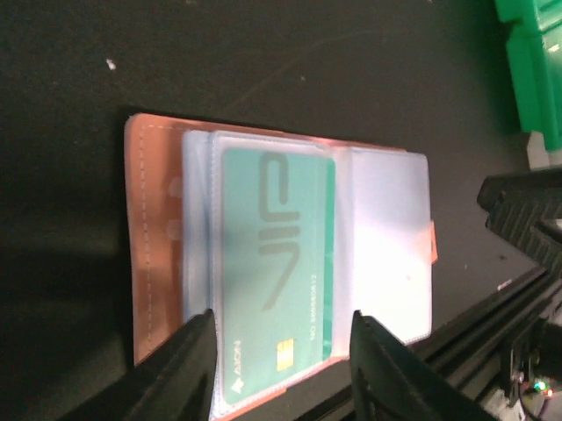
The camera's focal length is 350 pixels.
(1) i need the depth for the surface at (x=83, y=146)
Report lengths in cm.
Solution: 9.1 cm.
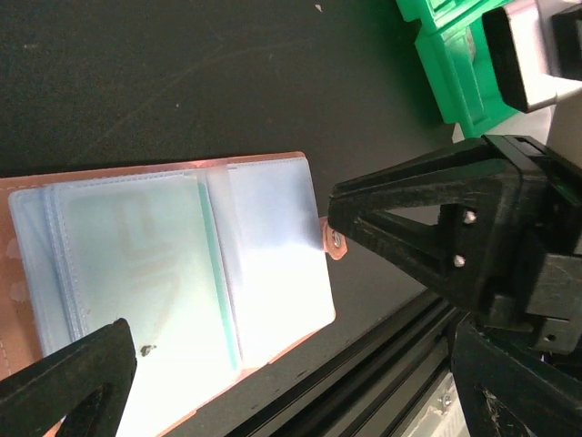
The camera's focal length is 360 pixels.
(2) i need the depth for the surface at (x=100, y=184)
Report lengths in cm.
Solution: 11.7 cm.
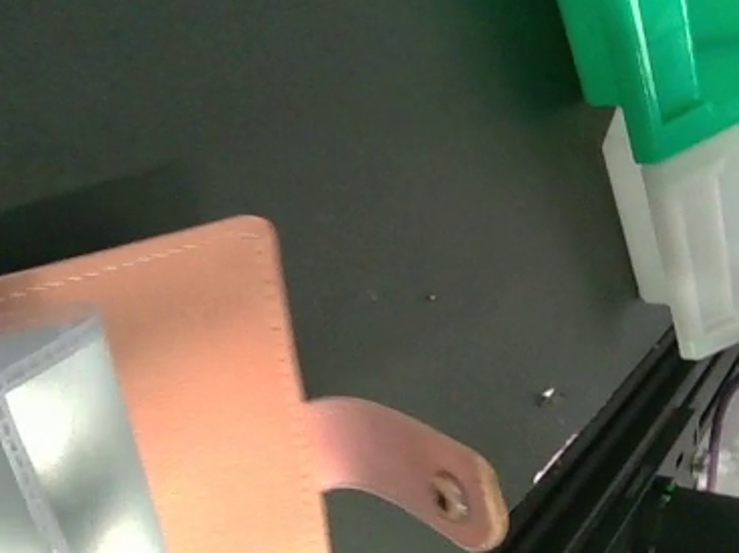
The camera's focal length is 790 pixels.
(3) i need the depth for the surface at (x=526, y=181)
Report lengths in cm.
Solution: 27.3 cm.
